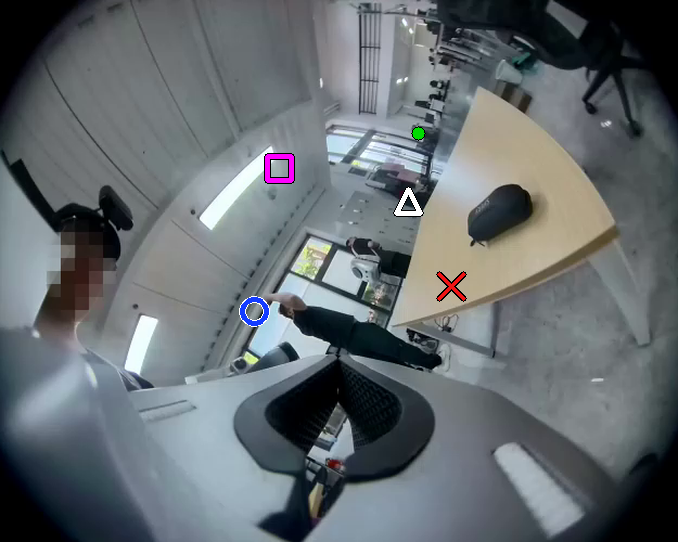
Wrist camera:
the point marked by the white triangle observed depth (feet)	10
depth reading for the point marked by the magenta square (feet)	7
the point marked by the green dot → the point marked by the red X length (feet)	21
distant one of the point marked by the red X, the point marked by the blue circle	point marked by the blue circle
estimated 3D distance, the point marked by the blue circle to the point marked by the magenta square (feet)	7
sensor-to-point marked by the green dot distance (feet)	14
